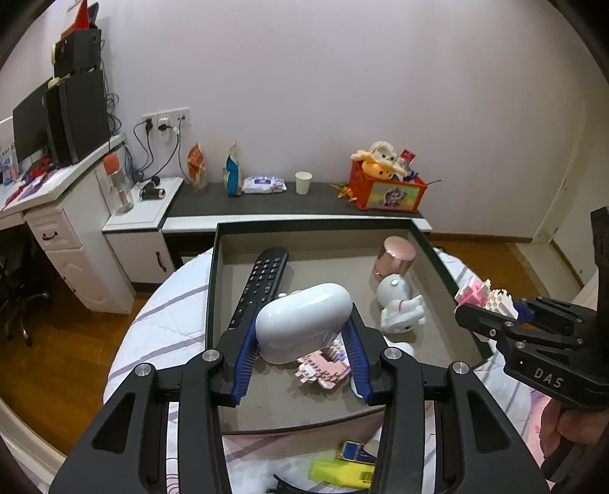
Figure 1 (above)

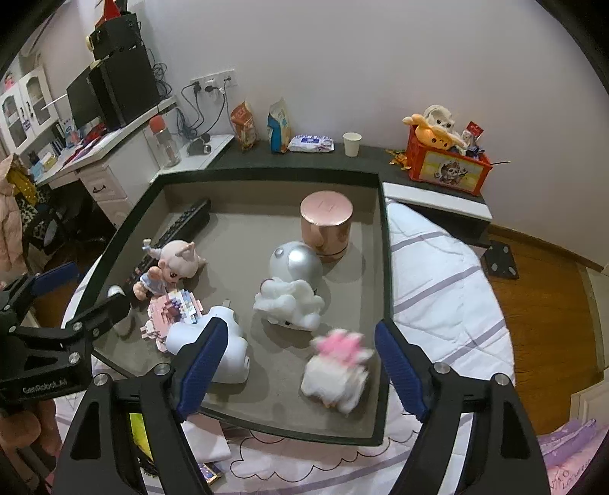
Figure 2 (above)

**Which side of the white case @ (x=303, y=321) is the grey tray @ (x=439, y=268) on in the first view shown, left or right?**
Right.

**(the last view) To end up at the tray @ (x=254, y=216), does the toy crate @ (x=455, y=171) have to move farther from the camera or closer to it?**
Closer.

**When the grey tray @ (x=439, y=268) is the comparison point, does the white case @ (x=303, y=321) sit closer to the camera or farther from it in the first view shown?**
Closer.

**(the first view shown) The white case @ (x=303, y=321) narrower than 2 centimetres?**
No.

